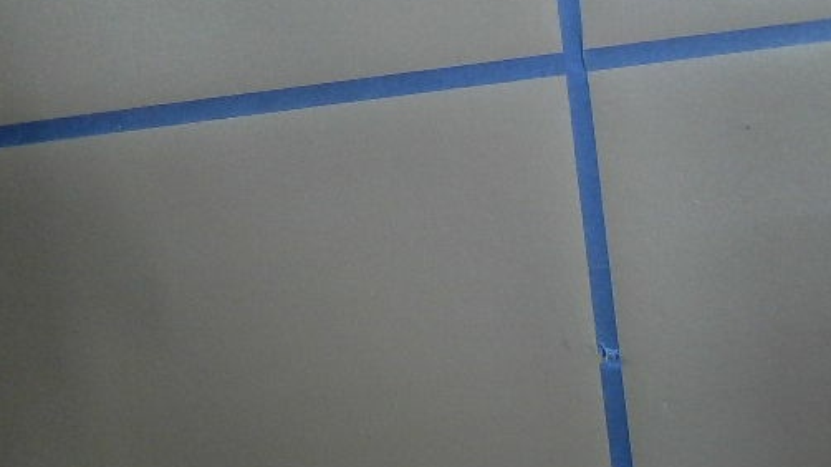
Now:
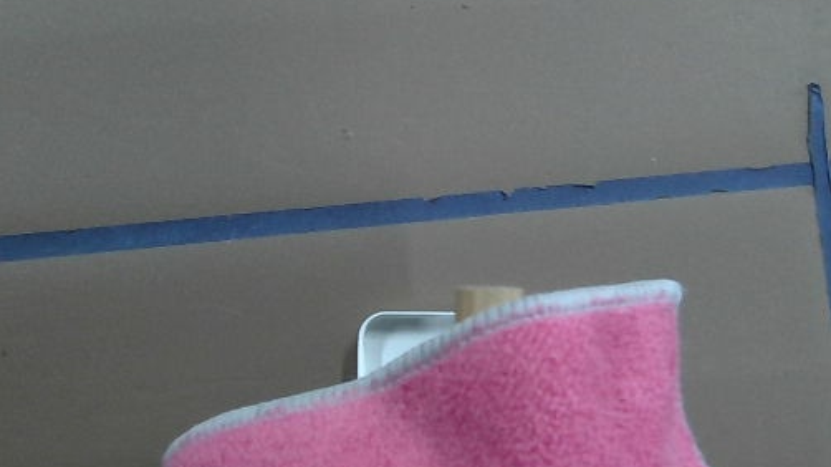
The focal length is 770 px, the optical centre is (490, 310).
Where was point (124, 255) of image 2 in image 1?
out of view
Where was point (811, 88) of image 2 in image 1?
out of view
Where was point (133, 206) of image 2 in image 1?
out of view
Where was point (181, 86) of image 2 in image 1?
out of view
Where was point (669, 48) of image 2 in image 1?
out of view
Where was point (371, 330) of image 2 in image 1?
out of view
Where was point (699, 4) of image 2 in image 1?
out of view
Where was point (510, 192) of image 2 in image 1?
out of view
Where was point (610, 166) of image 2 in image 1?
out of view
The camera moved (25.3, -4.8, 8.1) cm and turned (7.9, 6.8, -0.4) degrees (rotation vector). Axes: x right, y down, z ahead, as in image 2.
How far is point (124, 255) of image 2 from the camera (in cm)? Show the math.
In image 1: out of view, so can't triangulate
Depth by eye ≈ 29.2 cm
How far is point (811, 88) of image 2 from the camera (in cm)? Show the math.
In image 1: out of view, so can't triangulate
Depth by eye ≈ 32.7 cm
